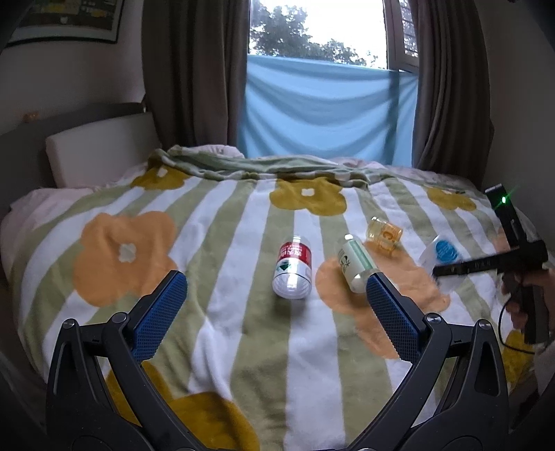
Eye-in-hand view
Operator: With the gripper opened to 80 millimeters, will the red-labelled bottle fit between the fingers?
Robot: yes
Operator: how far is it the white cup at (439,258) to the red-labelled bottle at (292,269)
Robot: about 223 millimeters
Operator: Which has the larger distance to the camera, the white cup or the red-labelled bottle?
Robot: the red-labelled bottle
